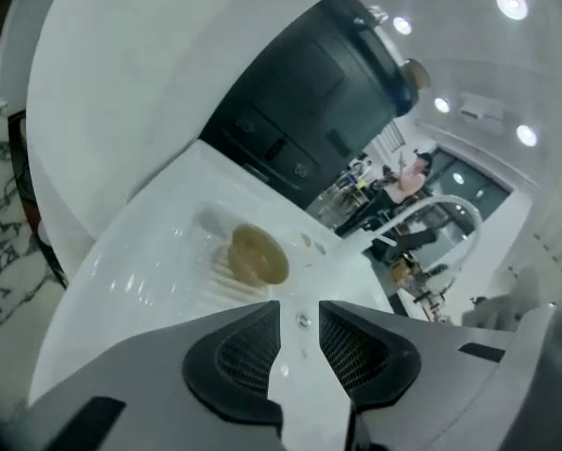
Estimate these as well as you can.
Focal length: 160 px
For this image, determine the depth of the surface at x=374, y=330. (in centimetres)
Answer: About 5.7 cm from the camera.
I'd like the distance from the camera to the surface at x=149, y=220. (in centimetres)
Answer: Depth: 16.4 cm.
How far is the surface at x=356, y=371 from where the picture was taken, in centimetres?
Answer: That's 6.2 cm.
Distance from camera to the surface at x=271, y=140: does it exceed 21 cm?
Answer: yes
